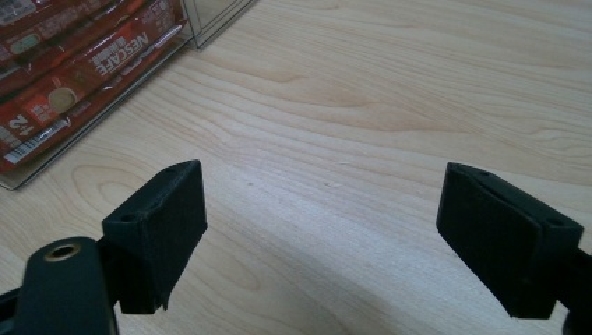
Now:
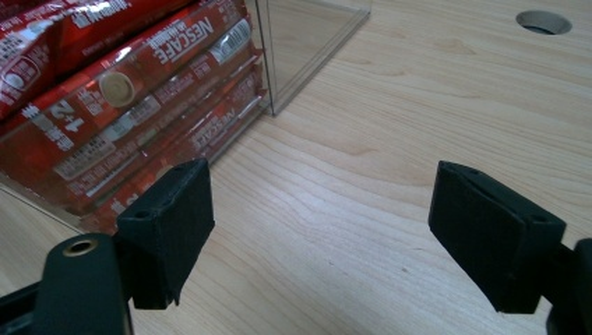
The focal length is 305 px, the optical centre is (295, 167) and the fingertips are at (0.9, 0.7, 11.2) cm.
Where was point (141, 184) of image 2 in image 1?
[29, 106]
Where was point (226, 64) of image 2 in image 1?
out of view
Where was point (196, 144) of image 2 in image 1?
[99, 67]
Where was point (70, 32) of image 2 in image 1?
out of view
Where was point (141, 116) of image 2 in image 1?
[9, 14]
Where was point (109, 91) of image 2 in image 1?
out of view
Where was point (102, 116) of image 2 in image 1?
out of view
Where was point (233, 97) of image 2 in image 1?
[143, 18]
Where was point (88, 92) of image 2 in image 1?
out of view
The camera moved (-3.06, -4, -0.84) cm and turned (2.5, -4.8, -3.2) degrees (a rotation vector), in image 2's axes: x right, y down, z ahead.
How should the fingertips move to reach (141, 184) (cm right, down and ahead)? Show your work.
Match in image 1: (29, 106)
Lens distortion: small
With the camera's turn undone = (29, 106) rotated by (-2.5, 4.8, 3.2) degrees = (76, 110)
Shift in y = 110 - 184 = -74 px
Pixels from centre = 110 - 167 = -57 px
Depth = (focal length · move down - pixels from centre · move ahead) / shift = (305 · (-4) - (-57) · (-0.84)) / (-74) = (-1220 - 47.88) / (-74) = -1267.88 / (-74) = 17.1 cm
Right of the camera = (x - centre x) · depth / focal length = (141 - 295) · 17.1 / 305 = -8.6 cm
Down from the camera = (y - centre y) · depth / focal length = (184 - 167) · 17.1 / 305 = 1.0 cm
Offset = (right, down, depth) - fingertips = (-8.6, 1.0, 17.1) - (0.9, 0.7, 11.2) = (-9.5, 0.3, 5.9) cm
Between the fingers? no
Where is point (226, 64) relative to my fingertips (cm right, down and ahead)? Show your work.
Match in image 1: out of view, so can't triangulate
Estimated depth ≈ 18.4 cm
Right of the camera = (x - centre x) · depth / focal length = (226 - 295) · 18.4 / 305 = -4.2 cm
Down from the camera = (y - centre y) · depth / focal length = (64 - 167) · 18.4 / 305 = -6.2 cm
Offset = (right, down, depth) - fingertips = (-4.2, -6.2, 18.4) - (0.9, 0.7, 11.2) = (-5.1, -6.9, 7.2) cm
Between the fingers? no
